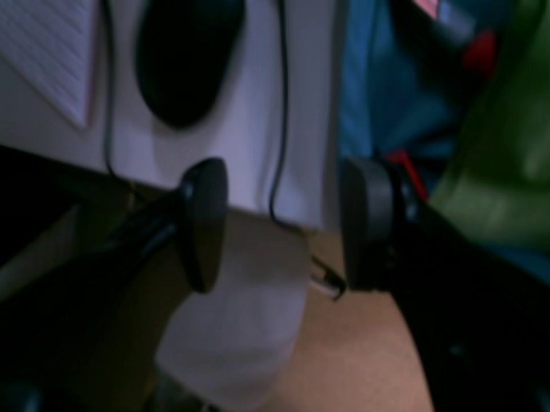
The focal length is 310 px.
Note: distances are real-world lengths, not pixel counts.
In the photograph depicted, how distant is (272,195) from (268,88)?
7.4cm

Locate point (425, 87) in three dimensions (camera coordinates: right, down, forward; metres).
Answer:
(0.080, -0.063, 0.161)

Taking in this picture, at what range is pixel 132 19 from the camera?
27.2 cm

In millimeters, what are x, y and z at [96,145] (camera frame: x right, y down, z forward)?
(-179, -61, 326)

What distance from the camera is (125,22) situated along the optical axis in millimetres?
277

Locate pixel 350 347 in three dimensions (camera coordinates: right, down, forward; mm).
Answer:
(259, 485, 1042)

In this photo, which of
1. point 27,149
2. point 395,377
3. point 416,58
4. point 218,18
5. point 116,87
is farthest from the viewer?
point 395,377

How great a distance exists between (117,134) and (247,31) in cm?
16.8

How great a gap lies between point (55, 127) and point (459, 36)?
0.398 meters

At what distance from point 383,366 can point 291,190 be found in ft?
3.316

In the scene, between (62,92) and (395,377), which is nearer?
(62,92)

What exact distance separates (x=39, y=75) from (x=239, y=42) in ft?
0.903

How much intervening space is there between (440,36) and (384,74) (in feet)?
0.103

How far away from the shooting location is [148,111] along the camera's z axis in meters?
0.279

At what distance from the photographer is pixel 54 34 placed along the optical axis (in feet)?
1.091

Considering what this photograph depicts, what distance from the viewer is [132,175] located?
0.996 ft

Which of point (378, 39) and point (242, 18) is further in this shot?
point (242, 18)

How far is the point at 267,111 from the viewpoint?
0.217 metres

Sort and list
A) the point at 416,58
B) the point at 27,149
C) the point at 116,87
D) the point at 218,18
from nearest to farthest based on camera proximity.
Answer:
the point at 416,58
the point at 218,18
the point at 116,87
the point at 27,149

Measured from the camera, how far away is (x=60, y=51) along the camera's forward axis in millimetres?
332

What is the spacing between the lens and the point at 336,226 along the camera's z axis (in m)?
0.201

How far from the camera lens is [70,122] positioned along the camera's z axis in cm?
34.5
